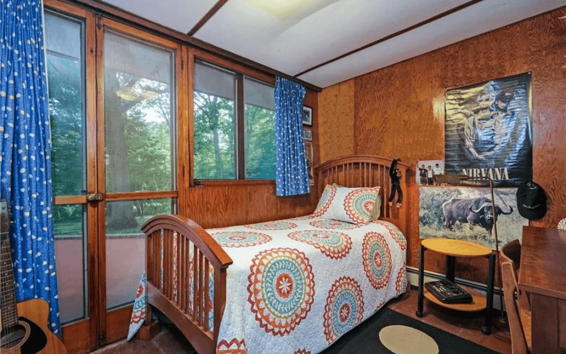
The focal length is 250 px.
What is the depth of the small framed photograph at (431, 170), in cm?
252.3
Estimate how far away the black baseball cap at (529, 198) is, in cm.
191.4
